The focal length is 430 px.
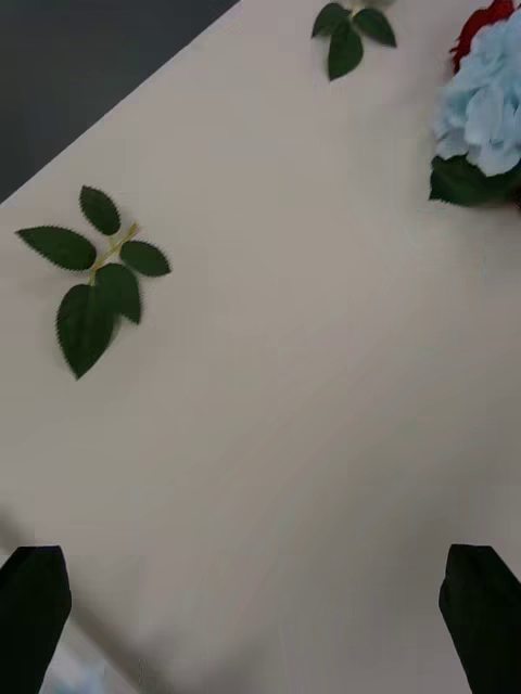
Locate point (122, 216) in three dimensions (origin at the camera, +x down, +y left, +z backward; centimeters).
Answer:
(-11.9, 12.3, -38.4)

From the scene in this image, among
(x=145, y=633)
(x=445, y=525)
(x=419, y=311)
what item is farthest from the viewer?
(x=419, y=311)

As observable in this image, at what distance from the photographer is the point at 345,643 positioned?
0.30m

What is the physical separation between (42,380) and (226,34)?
1.340 feet

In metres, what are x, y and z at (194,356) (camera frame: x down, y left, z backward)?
(0.007, 0.052, -0.353)

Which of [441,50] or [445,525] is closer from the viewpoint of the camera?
[445,525]

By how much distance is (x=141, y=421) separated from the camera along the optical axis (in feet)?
1.10

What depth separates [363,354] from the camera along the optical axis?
0.37m

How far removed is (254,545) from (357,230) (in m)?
0.29

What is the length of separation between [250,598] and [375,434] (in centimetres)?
15.6

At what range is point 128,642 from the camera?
0.957 ft

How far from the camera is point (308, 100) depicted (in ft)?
1.44

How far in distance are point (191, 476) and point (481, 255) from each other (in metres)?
0.33

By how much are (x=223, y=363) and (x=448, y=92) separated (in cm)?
33.2

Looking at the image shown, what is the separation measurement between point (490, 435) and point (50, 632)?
356 mm

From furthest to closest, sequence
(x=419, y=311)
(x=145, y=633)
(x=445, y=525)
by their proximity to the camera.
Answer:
(x=419, y=311)
(x=445, y=525)
(x=145, y=633)

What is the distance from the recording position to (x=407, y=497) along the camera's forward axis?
0.34 meters

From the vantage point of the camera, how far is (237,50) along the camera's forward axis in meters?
0.45

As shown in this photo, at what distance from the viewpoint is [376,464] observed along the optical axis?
0.34m

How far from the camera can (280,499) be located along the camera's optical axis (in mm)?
327

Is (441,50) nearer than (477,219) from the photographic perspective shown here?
No

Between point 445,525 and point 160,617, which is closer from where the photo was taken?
point 160,617

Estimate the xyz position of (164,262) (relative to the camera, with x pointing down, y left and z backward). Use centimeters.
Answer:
(-7.4, 8.2, -37.3)
